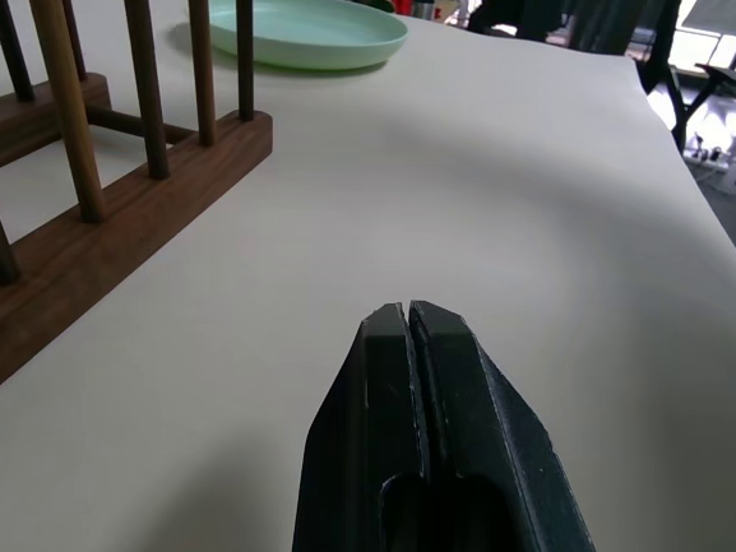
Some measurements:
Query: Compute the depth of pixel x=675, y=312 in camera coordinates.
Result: 21.4 centimeters.
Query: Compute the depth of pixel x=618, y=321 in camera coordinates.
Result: 20.3 centimeters.
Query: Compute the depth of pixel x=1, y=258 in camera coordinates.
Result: 14.4 centimeters.
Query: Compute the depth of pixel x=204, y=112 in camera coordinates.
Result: 22.5 centimeters.
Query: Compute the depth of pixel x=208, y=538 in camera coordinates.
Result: 11.3 centimeters.
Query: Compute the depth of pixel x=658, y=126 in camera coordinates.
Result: 42.1 centimeters.
